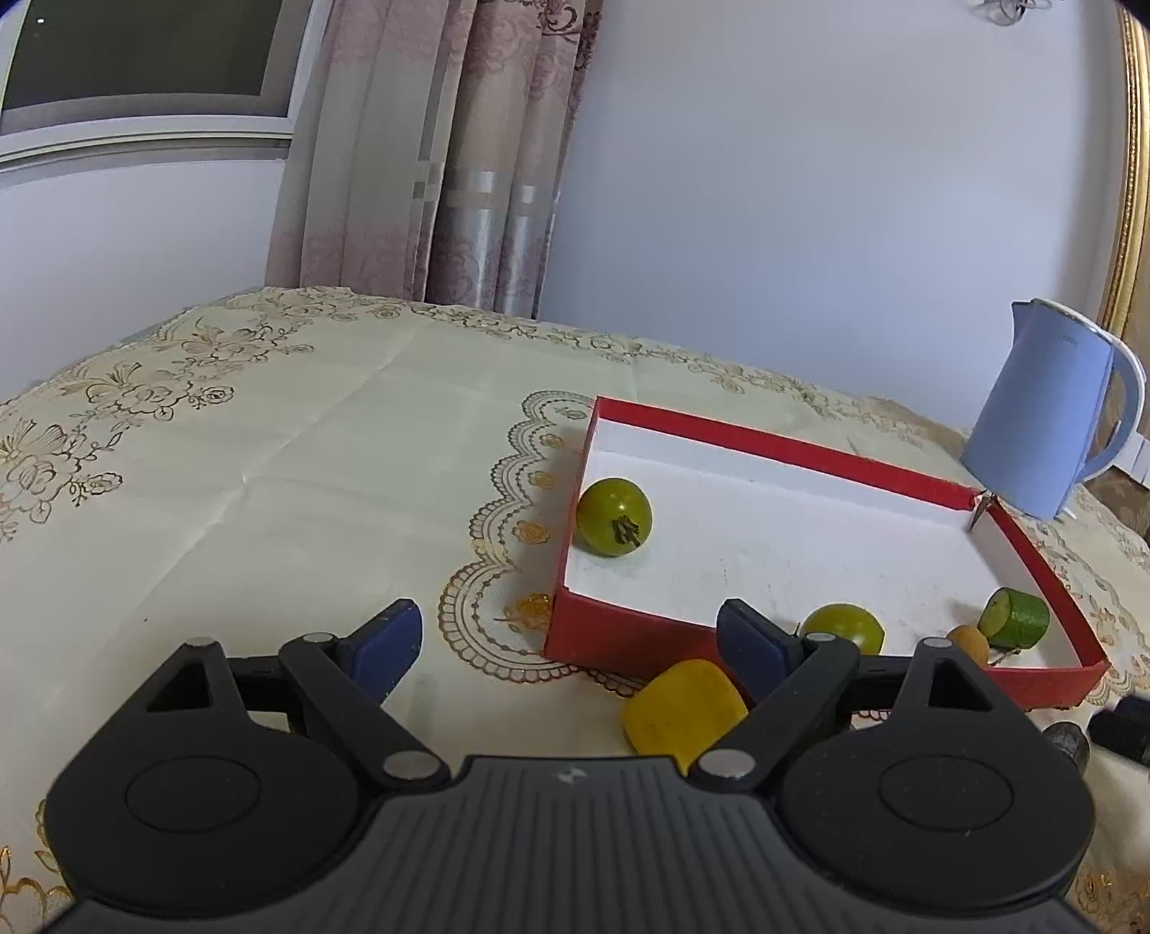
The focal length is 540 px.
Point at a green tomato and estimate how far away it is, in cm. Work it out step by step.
Position in the image: (612, 514)
Edges: (596, 482), (631, 551)
Span in the image = sqrt((631 - 596)**2 + (551 - 482)**2) = 77 px
Physical span ~ 3.4 cm
Depth = focal length * physical span / span in the image = 540 * 3.4 / 77 = 23.8 cm
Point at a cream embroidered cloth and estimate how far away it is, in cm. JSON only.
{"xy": [281, 465], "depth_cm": 25.6}
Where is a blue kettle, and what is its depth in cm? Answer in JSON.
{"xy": [1032, 436], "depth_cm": 42.3}
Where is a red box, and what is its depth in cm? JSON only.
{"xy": [888, 530], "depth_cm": 31.7}
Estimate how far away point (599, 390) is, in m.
0.435
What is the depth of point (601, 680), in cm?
18.4
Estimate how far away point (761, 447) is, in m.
0.333
